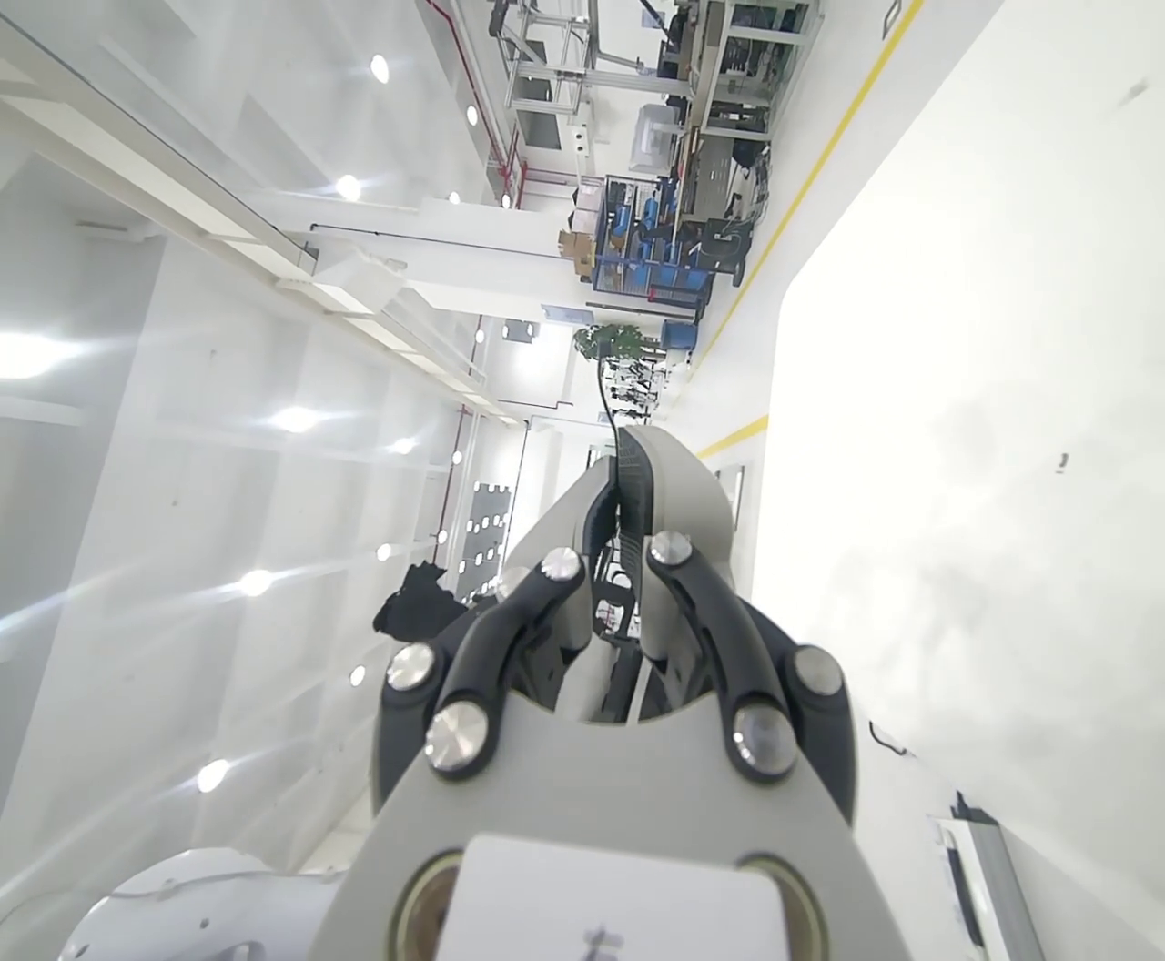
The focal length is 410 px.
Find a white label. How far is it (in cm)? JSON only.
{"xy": [523, 899], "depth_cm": 4.4}
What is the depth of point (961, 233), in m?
0.33
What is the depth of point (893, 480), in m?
0.36
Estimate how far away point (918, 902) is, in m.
1.04
